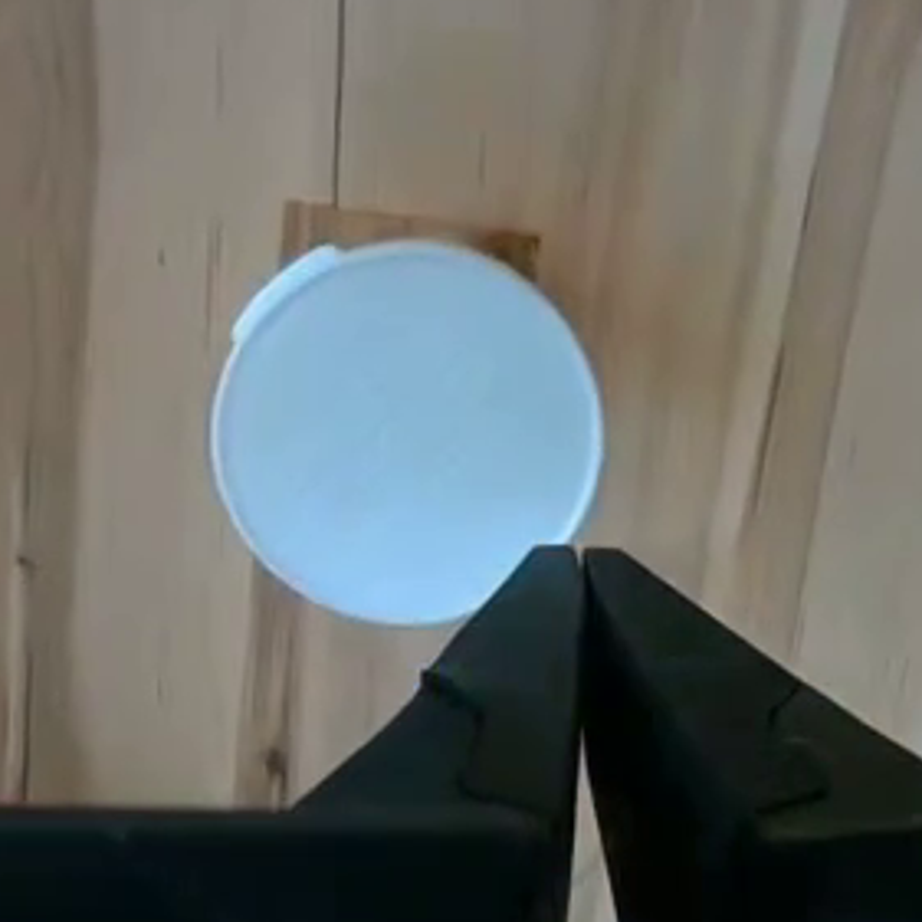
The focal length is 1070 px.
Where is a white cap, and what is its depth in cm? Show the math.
Pixel: (408, 401)
Edges: (211, 433), (602, 433)
Size in the image = 602 - 211 = 391 px
Physical size ≈ 4.5 cm
Depth = focal length × physical size / size in the image = 1070 × 4.5 / 391 = 12.3 cm
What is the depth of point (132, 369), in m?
0.186
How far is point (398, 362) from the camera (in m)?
0.122
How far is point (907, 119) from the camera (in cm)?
17.8
